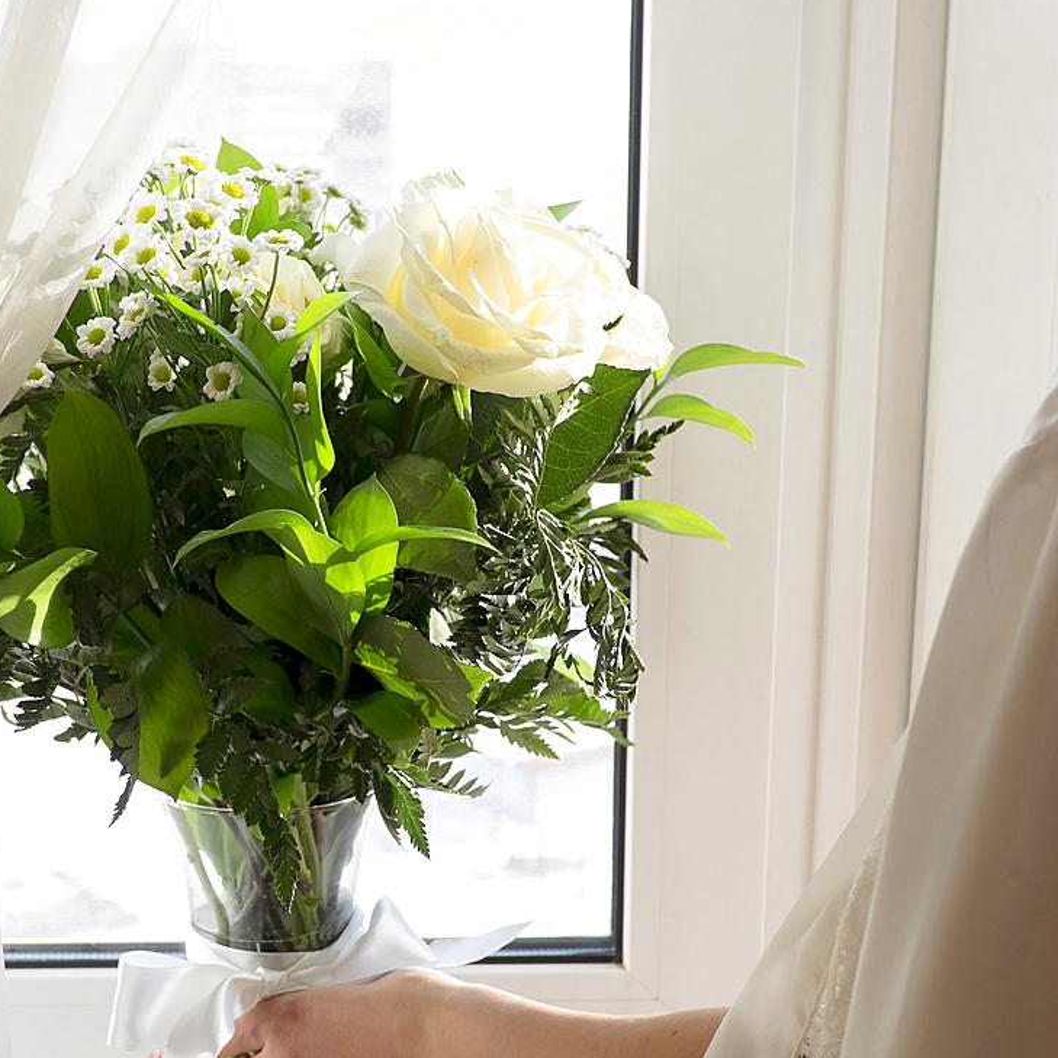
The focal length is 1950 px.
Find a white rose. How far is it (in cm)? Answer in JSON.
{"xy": [492, 290], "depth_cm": 79.4}
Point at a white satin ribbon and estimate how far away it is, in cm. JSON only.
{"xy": [230, 993], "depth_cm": 93.7}
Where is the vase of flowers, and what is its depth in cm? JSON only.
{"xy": [295, 543], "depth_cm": 77.5}
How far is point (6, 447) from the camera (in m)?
0.856
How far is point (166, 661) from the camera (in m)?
0.806
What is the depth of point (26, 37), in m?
0.817
